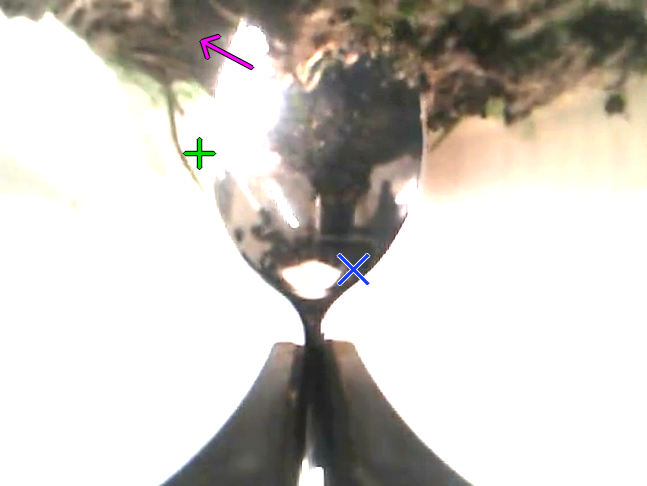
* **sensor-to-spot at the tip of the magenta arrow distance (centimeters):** 9.8
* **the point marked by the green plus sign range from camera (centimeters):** 11.3
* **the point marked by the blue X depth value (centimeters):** 11.5
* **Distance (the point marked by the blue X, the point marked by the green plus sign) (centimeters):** 3.9
